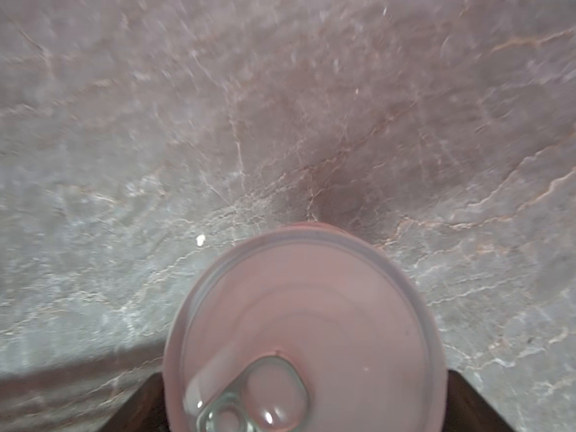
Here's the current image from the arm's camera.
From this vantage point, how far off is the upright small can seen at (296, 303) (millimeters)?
Approx. 87 millimetres.
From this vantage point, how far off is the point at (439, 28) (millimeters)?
Approx. 236 millimetres.
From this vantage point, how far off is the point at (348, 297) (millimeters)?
Approx. 86 millimetres.
